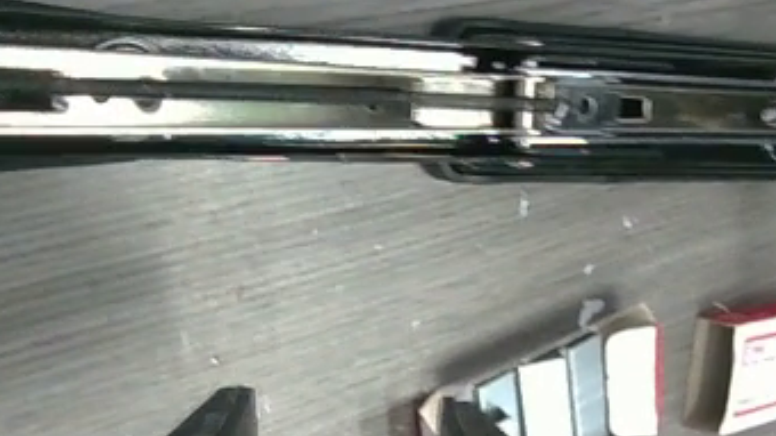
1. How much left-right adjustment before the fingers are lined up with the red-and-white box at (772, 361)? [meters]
0.138 to the right
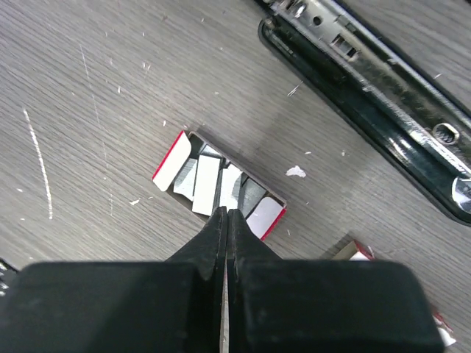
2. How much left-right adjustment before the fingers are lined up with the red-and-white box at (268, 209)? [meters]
0.023 to the right
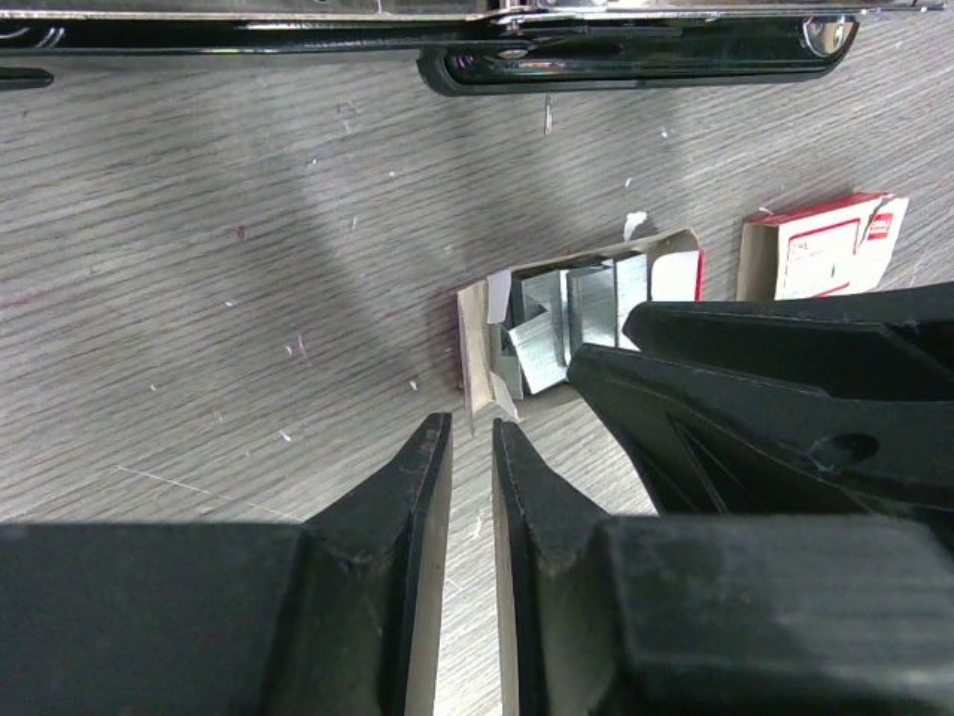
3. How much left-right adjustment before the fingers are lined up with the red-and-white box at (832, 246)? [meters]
0.130 to the right
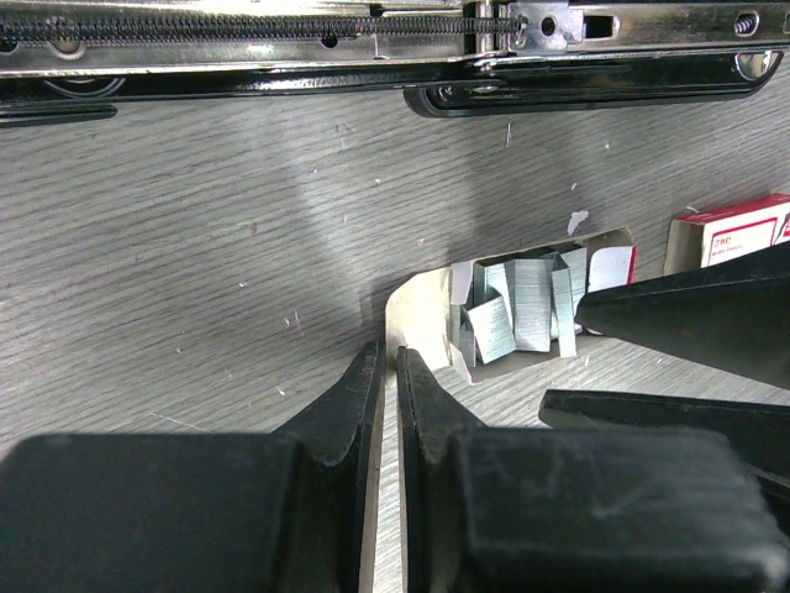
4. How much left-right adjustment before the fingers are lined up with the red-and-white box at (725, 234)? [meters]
0.133 to the right
